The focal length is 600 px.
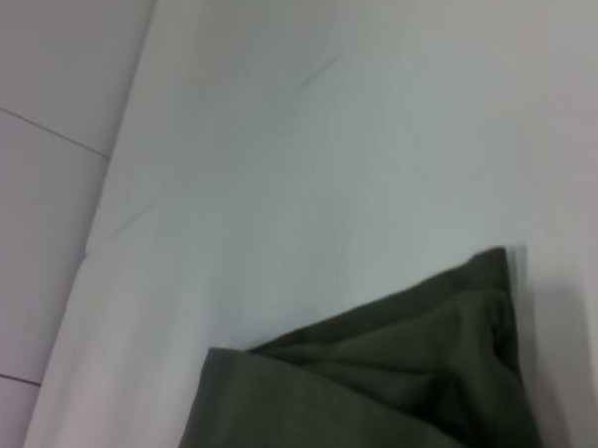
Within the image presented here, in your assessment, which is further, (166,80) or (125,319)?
(166,80)

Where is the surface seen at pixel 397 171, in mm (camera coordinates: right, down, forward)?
(60, -32, 370)

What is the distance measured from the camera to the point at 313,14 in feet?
1.862

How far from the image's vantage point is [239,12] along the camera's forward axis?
29.51 inches

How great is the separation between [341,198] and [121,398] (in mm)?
336

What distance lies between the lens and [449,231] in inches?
12.39

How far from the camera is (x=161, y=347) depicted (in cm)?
56.4

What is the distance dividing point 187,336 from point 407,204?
261 millimetres

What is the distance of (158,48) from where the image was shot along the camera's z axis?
3.392 ft

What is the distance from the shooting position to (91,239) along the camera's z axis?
0.945m

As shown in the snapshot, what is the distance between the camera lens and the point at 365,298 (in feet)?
1.134

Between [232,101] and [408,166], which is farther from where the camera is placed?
[232,101]

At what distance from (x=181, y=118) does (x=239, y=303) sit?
1.269 ft

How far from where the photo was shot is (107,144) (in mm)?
1053

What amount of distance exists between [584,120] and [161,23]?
94.4 cm

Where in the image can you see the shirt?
[393,389]

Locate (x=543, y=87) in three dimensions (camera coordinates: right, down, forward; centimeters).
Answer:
(12.1, -6.8, 30.1)

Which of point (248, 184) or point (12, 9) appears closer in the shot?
point (248, 184)
